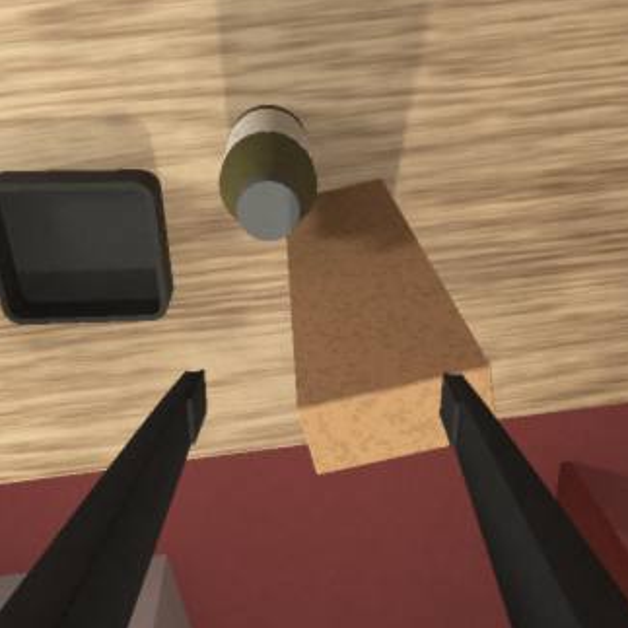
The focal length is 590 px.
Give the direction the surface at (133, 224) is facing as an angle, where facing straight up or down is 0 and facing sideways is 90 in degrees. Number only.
0
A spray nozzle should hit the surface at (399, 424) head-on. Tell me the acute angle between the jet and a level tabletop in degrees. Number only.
90
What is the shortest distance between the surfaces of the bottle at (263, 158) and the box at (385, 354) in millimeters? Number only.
14
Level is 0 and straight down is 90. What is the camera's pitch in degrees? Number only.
61
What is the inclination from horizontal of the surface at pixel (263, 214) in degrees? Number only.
0
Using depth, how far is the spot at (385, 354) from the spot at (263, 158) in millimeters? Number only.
126
